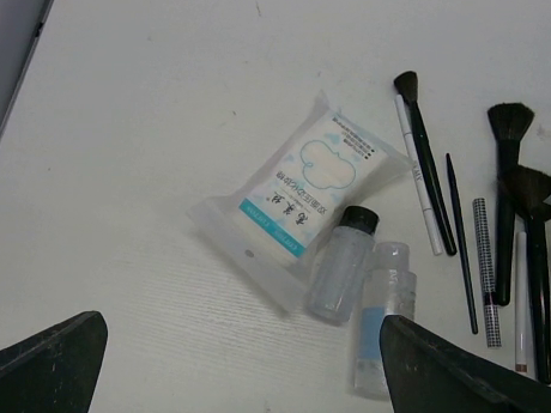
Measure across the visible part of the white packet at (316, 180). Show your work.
Actual size ≈ 15.1 cm
Endpoints: (237, 265), (363, 130)
Apparent size = √((363 - 237)² + (265 - 130)²) = 185 px
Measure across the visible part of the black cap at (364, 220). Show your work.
Actual size ≈ 2.8 cm
Endpoints: (342, 214), (377, 224)
Apparent size = √((377 - 342)² + (224 - 214)²) = 36 px
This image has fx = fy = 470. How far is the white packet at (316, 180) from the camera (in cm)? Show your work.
Depth = focal length · actual size / apparent size = 470 · 15.1 / 185 = 38.4 cm
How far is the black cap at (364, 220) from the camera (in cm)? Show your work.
Depth = focal length · actual size / apparent size = 470 · 2.8 / 36 = 36.6 cm
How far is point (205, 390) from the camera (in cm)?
36.6
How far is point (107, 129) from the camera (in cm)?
41.3
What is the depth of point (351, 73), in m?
0.435
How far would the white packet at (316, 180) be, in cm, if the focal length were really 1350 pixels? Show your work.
Depth = focal length · actual size / apparent size = 1350 · 15.1 / 185 = 110.2 cm
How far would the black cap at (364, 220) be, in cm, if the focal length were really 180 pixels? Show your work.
Depth = focal length · actual size / apparent size = 180 · 2.8 / 36 = 14.0 cm
